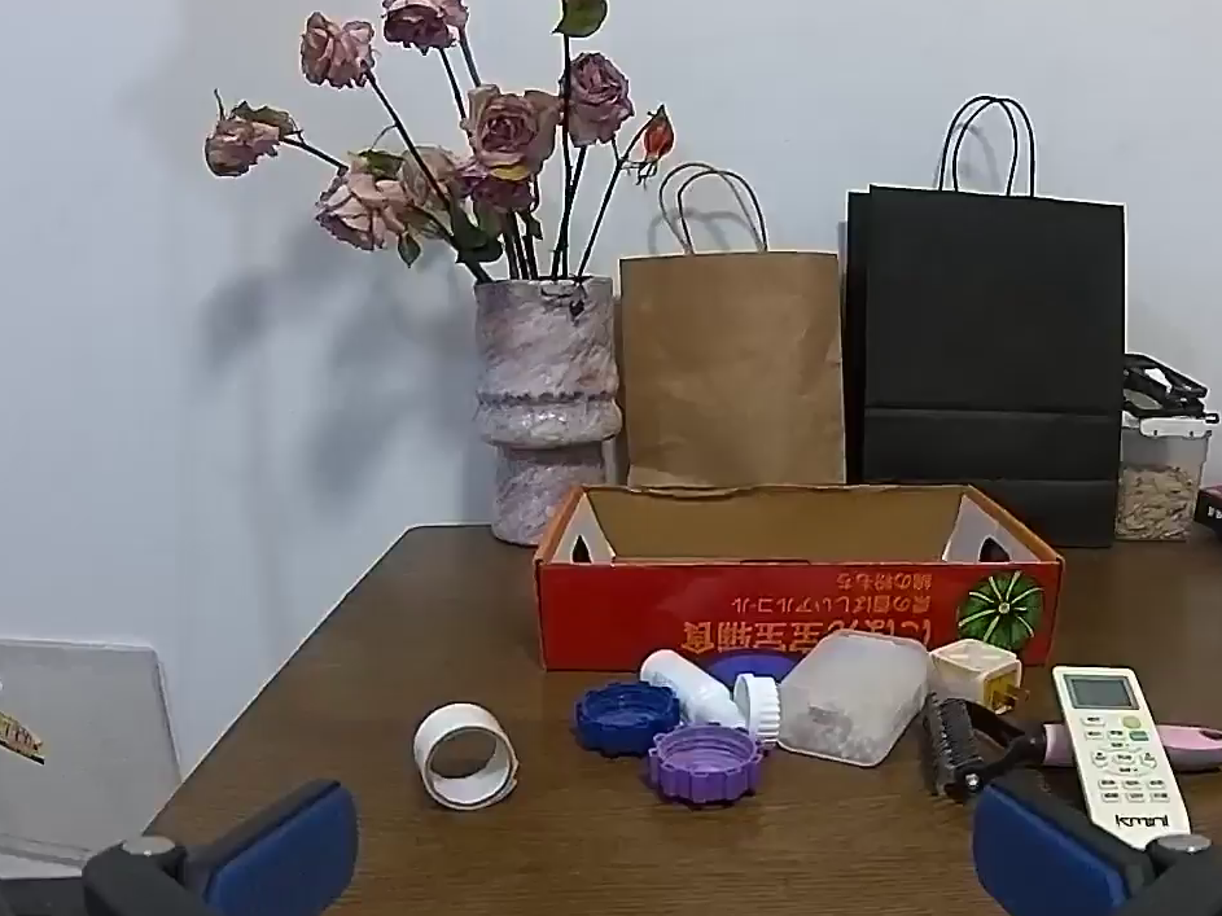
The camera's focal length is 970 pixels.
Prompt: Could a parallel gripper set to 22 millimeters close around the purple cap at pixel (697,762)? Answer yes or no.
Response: no

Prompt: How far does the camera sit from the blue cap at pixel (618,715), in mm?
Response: 503 millimeters

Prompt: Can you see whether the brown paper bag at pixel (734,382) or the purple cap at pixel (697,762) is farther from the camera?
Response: the brown paper bag

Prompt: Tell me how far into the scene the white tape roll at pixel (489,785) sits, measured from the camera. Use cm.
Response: 44.5 centimeters

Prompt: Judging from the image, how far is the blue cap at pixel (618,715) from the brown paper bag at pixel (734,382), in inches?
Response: 18.0 inches

